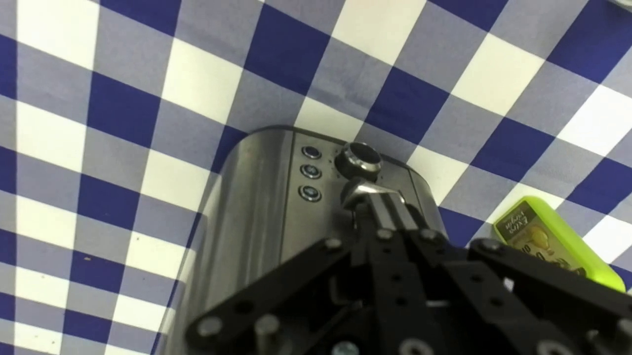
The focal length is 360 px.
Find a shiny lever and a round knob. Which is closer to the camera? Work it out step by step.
Shiny lever: at (360, 189), depth: about 17.8 cm
Round knob: at (363, 160), depth: about 20.6 cm
Compare the depths: 17.8 < 20.6
Closer: shiny lever
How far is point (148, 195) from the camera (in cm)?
28.2
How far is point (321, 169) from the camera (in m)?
0.21
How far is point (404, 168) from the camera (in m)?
0.24
